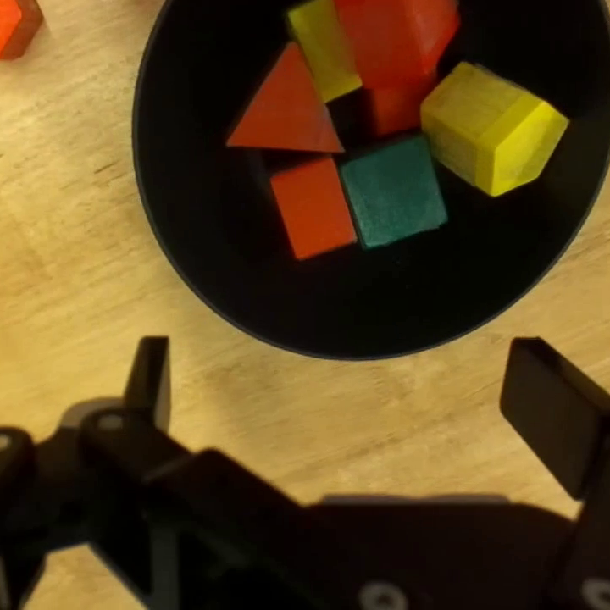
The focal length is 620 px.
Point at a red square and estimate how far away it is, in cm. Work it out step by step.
Location: (313, 207)
Endpoints: (299, 165), (327, 251)
Size in pixels = √((327 - 299)² + (251 - 165)²) = 90 px
True size ≈ 3.7 cm
Depth = focal length × true size / size in pixels = 620 × 3.7 / 90 = 25.5 cm
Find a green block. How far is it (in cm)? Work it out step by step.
Location: (394, 193)
Endpoints: (380, 147), (405, 237)
Size in pixels = √((405 - 380)² + (237 - 147)²) = 93 px
True size ≈ 4.0 cm
Depth = focal length × true size / size in pixels = 620 × 4.0 / 93 = 26.7 cm
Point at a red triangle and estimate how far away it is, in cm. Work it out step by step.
Location: (284, 113)
Endpoints: (285, 149), (290, 42)
Size in pixels = √((290 - 285)² + (149 - 42)²) = 107 px
True size ≈ 3.8 cm
Depth = focal length × true size / size in pixels = 620 × 3.8 / 107 = 22.0 cm
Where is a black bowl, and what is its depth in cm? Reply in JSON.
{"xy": [365, 297], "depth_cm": 28.1}
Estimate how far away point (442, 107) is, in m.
0.247
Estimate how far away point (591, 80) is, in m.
0.222
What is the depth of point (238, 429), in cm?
34.4
